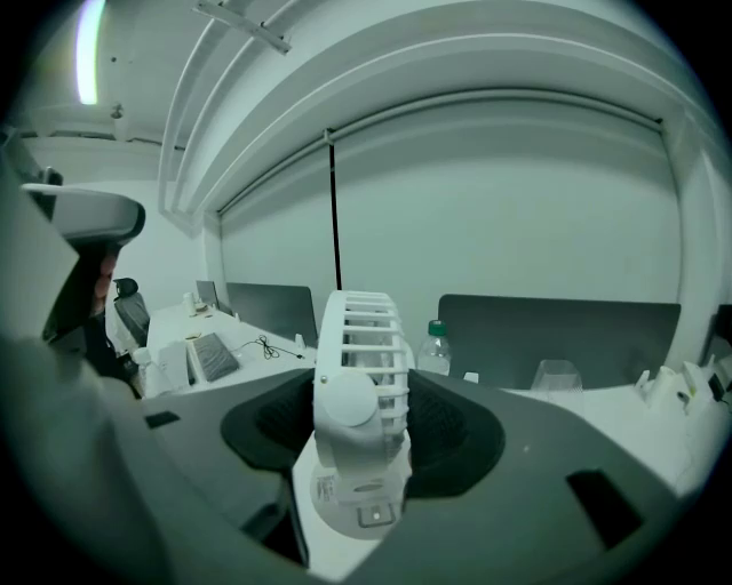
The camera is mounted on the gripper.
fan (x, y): (361, 400)
